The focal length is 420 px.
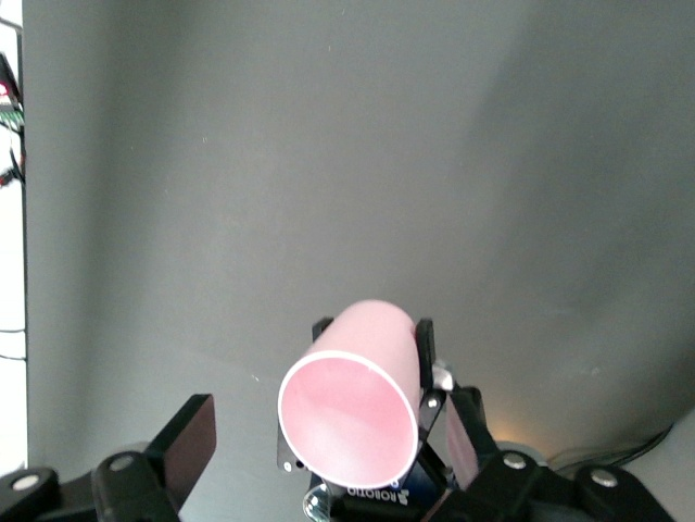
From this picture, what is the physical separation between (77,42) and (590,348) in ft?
2.840

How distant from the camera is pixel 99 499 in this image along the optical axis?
9.6 cm

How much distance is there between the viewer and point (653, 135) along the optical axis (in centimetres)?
53.6

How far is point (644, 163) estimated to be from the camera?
55.2 centimetres

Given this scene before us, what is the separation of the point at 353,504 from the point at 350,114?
445 millimetres

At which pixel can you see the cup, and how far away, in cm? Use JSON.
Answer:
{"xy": [353, 418], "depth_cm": 23.3}

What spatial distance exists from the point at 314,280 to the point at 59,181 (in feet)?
1.309

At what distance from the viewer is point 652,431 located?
0.772 meters

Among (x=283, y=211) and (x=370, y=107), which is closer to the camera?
(x=370, y=107)

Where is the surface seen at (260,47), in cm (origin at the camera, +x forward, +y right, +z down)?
(51.3, -11.1, -26.4)

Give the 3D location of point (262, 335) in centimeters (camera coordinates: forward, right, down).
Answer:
(71.8, -15.0, 12.4)

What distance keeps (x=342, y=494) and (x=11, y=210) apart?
2.172 ft

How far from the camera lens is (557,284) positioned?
64.2 cm

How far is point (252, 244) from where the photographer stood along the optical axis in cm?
63.8

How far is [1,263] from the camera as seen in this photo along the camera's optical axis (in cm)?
67.1

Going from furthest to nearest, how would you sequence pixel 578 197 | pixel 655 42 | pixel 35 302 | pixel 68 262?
pixel 35 302 > pixel 68 262 > pixel 578 197 > pixel 655 42

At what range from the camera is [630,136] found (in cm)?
53.7

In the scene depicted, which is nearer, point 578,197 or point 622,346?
point 578,197
